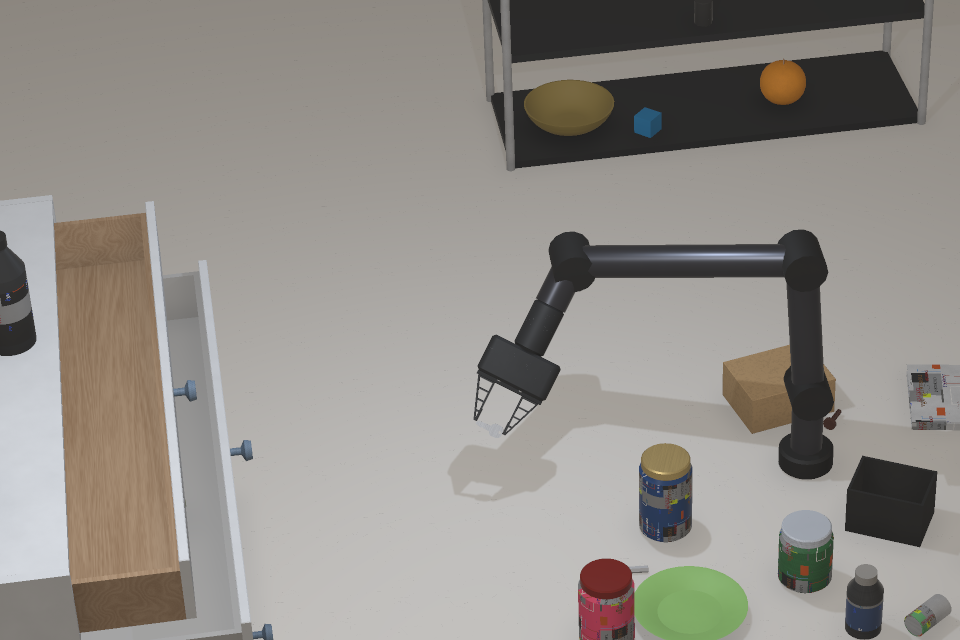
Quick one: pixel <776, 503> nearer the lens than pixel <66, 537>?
no
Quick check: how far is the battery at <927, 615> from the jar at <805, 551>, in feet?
0.6 feet
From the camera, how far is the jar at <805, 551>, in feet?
12.4 feet
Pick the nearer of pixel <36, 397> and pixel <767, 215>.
pixel <36, 397>
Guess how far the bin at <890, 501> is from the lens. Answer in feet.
12.7 feet
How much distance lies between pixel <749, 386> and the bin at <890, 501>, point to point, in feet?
1.1 feet
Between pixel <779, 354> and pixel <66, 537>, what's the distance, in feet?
4.6 feet
